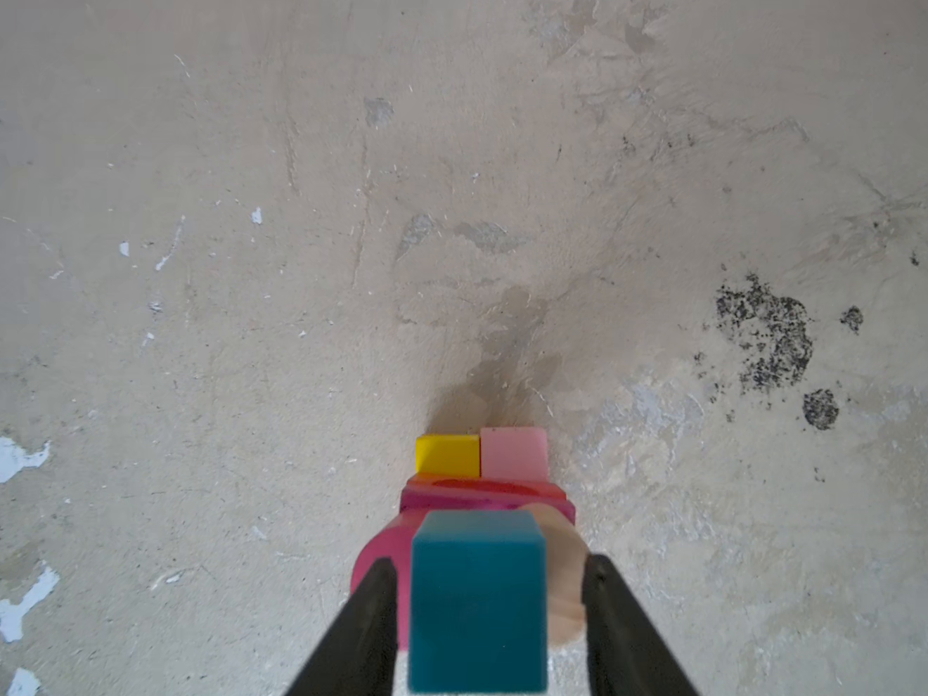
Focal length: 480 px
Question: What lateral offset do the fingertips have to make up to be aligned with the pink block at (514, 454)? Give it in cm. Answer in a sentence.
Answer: Seen from the wrist camera, the pink block at (514, 454) is offset from the fingertips by 1.4 cm right.

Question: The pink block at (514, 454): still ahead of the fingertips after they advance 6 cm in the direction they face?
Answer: Yes.

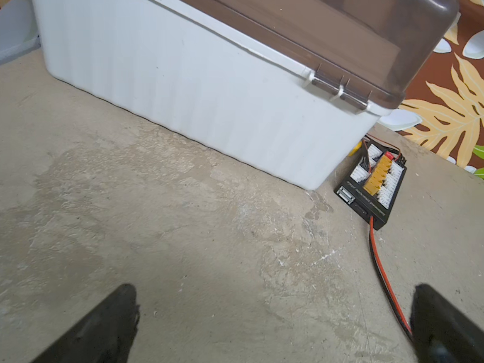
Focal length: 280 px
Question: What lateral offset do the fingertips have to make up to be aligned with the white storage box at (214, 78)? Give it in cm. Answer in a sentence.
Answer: Seen from the wrist camera, the white storage box is offset from the fingertips by 5.0 cm left.

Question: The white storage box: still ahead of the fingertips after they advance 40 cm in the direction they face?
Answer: No.

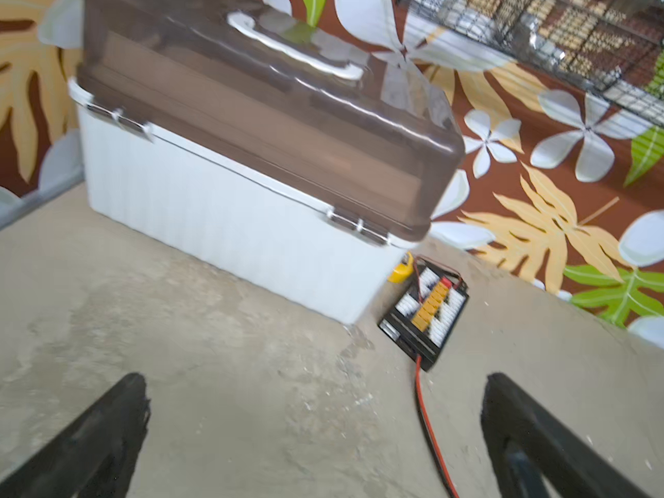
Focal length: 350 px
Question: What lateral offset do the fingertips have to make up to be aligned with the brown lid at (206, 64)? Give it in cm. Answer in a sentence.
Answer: Seen from the wrist camera, the brown lid is offset from the fingertips by 7.9 cm left.

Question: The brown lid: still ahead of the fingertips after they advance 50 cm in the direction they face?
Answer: No.

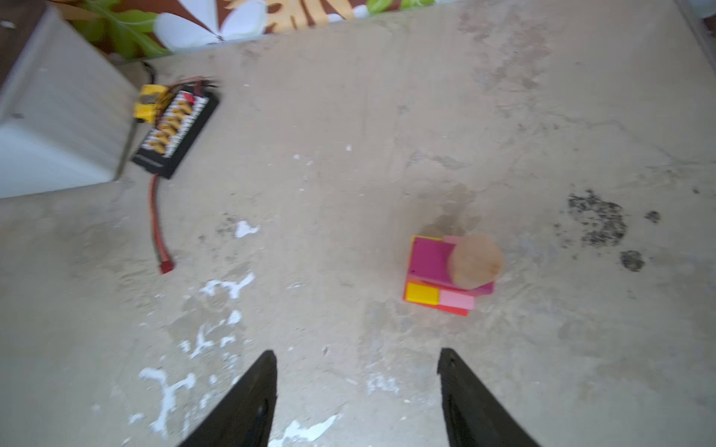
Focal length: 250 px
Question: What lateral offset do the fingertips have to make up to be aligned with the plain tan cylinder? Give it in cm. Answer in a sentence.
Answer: Seen from the wrist camera, the plain tan cylinder is offset from the fingertips by 7.7 cm right.

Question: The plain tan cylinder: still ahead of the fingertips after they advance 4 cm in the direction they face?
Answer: Yes.

